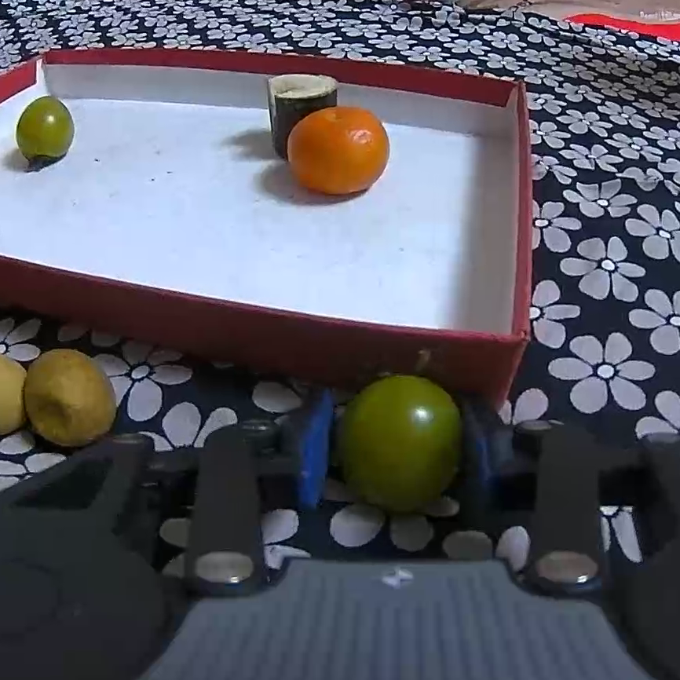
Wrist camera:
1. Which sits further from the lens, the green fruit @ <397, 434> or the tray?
the tray
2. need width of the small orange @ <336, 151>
about 4.5 cm
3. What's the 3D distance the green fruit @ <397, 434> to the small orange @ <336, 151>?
about 14.9 cm
